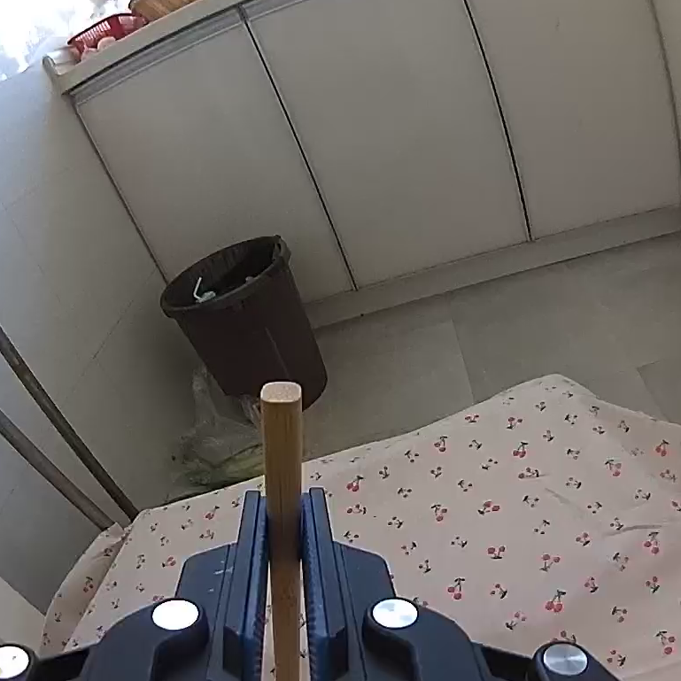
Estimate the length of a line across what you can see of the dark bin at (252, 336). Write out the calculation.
Real size ~ 20.9 cm
Edge pixels: (195, 348), (305, 315)
Size in pixels = sqrt((305 - 195)**2 + (348 - 315)**2) = 115 px
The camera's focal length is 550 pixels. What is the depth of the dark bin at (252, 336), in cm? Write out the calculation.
Distance from the camera = focal length * real size / size in pixels = 550 * 20.9 / 115 = 100.0 cm
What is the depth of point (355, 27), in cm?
84.7
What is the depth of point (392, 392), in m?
1.003
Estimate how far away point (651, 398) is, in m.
0.723
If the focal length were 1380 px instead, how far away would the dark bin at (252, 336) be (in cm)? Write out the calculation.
Distance from the camera = focal length * real size / size in pixels = 1380 * 20.9 / 115 = 250.8 cm
